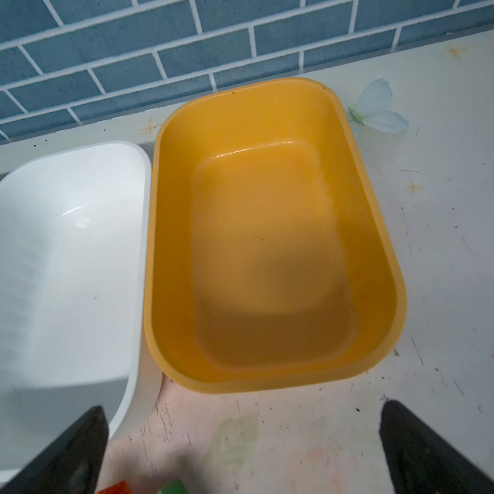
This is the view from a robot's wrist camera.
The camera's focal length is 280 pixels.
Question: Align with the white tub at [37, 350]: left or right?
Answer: It's left for the white tub at [37, 350].

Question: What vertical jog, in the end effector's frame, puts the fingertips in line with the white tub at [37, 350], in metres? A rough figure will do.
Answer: In the gripper's own frame, the vertical correction needed to align with the white tub at [37, 350] is 0.10 metres down.

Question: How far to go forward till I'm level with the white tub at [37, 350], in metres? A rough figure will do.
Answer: Looks like 0.13 metres.

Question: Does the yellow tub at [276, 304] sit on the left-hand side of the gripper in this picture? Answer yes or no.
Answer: No

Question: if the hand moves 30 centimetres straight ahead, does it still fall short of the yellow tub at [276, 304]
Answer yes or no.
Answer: No

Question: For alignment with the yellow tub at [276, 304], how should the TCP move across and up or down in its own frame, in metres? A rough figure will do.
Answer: The gripper should go 0.03 metres to the right and 0.05 metres down.

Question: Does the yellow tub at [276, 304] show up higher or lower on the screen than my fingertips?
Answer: The yellow tub at [276, 304] is higher in the 2D image.

